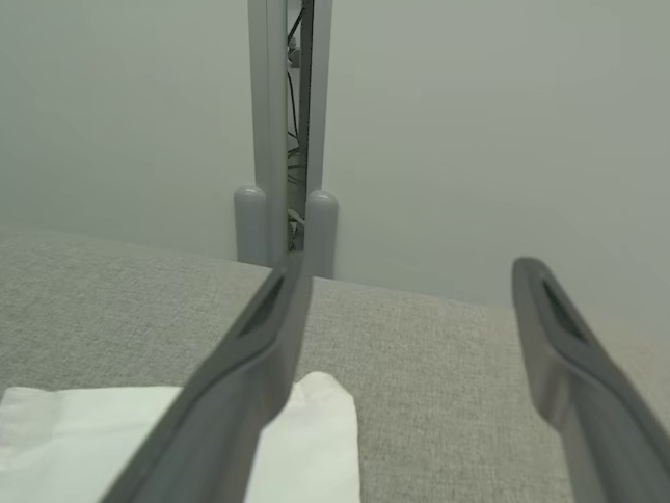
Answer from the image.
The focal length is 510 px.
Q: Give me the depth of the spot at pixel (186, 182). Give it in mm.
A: 639
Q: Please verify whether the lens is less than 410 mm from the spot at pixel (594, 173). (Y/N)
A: N
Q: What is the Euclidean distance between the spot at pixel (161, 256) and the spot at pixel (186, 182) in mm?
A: 323
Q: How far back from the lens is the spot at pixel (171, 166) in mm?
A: 633
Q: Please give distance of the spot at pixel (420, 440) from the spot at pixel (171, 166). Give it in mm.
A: 509
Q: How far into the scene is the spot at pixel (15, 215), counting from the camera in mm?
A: 718
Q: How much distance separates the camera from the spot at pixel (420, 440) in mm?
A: 210
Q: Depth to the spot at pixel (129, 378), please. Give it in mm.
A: 235
